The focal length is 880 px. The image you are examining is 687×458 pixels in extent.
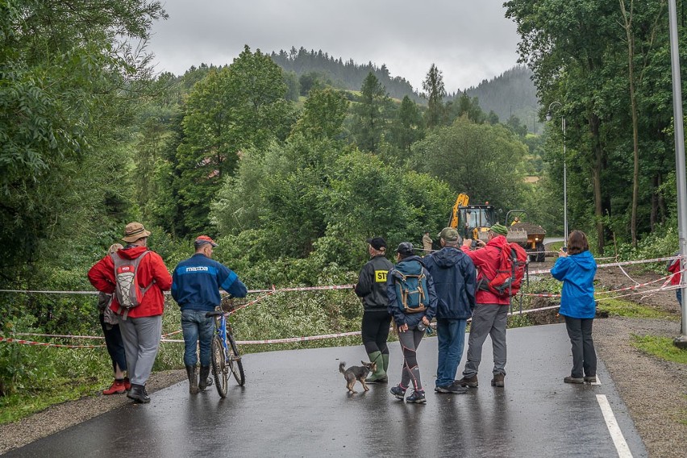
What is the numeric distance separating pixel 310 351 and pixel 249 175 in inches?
1606

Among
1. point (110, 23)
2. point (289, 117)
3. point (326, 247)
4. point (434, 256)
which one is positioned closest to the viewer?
point (434, 256)

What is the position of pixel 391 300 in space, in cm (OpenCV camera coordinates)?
(54, 81, 1000)

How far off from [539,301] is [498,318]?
1423 centimetres

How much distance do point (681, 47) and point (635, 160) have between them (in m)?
6.01

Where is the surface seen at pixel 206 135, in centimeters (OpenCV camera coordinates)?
(-1053, -713, 6750)

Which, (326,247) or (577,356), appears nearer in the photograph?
(577,356)

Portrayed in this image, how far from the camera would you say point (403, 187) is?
4288cm

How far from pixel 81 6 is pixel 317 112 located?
64173mm

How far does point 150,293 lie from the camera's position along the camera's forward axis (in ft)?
34.0

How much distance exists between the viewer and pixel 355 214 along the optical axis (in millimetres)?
39250

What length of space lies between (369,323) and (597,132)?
40547 mm

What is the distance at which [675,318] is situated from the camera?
19.6m

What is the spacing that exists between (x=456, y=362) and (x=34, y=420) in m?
4.79

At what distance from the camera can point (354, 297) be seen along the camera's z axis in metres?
26.9

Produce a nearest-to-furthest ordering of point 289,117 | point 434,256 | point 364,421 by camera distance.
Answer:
point 364,421
point 434,256
point 289,117

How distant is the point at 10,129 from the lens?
9.55 meters

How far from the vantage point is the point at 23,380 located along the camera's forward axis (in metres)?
11.7

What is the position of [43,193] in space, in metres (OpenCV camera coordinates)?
(-3.96, -0.47, 11.62)

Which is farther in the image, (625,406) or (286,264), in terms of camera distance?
(286,264)

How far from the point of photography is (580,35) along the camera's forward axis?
143ft

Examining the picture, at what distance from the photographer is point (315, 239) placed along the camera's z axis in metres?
42.0

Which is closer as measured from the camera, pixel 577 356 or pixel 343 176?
pixel 577 356
